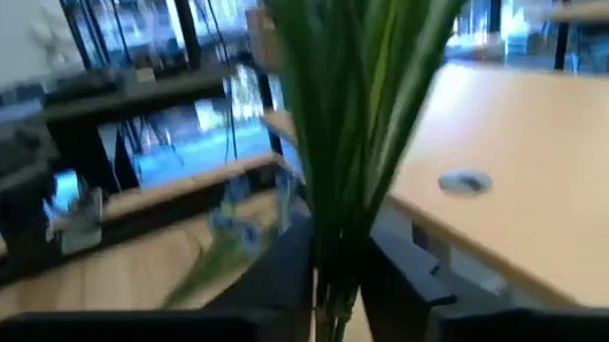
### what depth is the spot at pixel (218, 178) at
about 66.9 cm

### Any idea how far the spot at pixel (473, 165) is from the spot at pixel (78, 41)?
about 273.2 cm

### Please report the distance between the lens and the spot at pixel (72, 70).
about 251.7 cm

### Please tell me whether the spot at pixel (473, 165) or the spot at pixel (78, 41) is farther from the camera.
the spot at pixel (78, 41)

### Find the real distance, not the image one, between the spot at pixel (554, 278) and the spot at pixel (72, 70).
about 293.2 cm

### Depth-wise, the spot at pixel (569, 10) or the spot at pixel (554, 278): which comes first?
the spot at pixel (554, 278)

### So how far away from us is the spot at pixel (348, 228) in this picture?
about 8.9 cm

